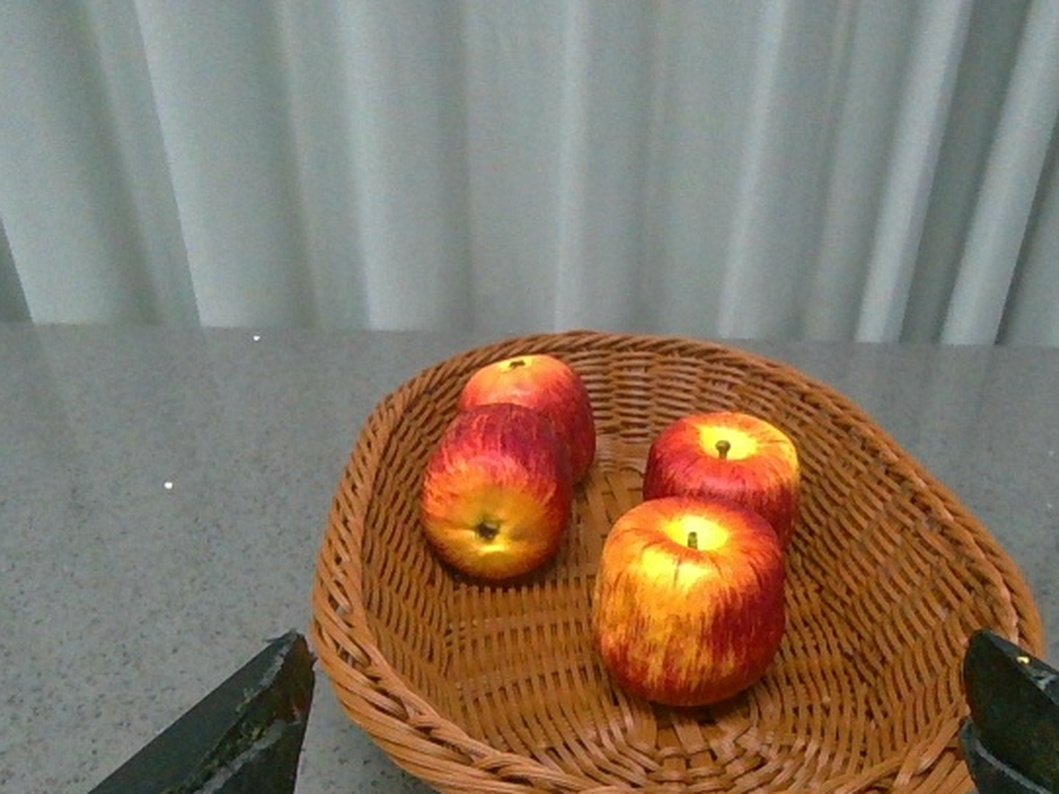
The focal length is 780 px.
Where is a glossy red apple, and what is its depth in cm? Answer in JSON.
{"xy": [735, 458], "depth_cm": 32.4}
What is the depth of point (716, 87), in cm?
58.9
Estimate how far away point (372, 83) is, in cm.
57.5
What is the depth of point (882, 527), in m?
0.323
